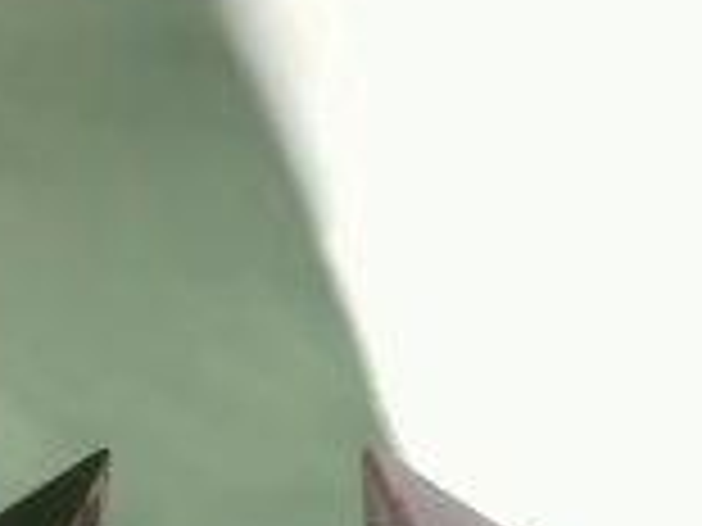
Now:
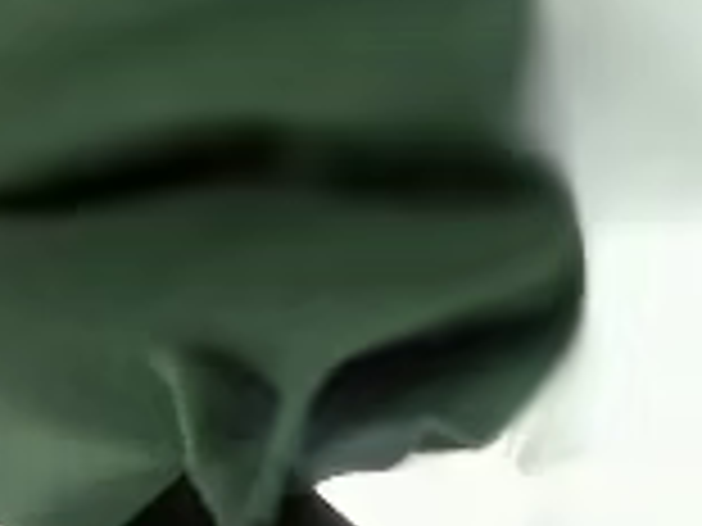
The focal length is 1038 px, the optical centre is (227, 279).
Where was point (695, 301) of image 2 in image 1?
[388, 98]
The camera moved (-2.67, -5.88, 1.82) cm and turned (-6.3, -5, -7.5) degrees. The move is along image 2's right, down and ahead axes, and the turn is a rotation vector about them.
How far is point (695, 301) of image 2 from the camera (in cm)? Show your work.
Same point in image 1: (388, 98)
Lens distortion: small
With the camera's turn undone = (388, 98) rotated by (6.3, 5, 7.5) degrees = (518, 3)
Shift in y = 3 − 301 = -298 px
Pixels from centre = 3 − 279 = -276 px
Depth = (focal length × move down − pixels from centre × move ahead) / shift = (1038 × (-5.88) − (-276) × 1.82) / (-298) = (-6103.44 − (-502.32)) / (-298) = -5601.12 / (-298) = 18.8 cm
